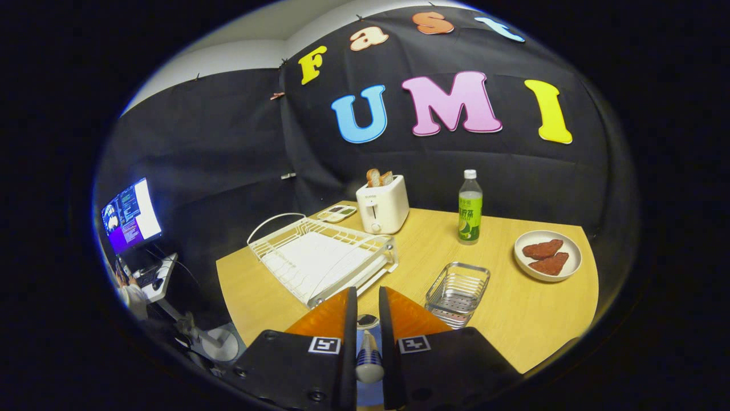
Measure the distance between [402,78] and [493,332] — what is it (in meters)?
0.927

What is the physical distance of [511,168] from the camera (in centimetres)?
50.6

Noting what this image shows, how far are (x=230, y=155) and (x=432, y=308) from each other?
1.279 m

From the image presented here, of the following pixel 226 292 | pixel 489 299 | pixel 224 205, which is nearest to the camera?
pixel 489 299

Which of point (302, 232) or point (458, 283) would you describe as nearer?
point (458, 283)

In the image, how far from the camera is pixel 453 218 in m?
0.599

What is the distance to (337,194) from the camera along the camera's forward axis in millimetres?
1052

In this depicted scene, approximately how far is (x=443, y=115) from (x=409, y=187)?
37.7cm

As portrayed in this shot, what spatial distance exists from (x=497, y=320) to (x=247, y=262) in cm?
73.0

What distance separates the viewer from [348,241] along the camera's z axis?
1.865 ft

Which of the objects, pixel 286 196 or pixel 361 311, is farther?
pixel 286 196

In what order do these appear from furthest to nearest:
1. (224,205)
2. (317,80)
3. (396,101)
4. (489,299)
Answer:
(224,205), (317,80), (396,101), (489,299)

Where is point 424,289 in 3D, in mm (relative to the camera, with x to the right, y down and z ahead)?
(108, 174, 334)

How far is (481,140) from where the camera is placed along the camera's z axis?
1.739 ft

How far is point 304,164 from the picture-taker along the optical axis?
1.101 meters

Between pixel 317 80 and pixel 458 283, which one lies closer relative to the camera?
pixel 458 283

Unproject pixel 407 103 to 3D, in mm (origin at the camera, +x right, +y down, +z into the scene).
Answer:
(148, -499, 610)

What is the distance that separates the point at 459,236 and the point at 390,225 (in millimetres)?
209

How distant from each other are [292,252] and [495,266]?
22.71 inches

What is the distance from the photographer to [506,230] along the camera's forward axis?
44.5 centimetres

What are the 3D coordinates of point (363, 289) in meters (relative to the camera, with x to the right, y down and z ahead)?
(-0.013, 0.178, 0.354)

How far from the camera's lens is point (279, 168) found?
112.2 cm

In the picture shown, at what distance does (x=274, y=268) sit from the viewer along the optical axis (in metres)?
0.478
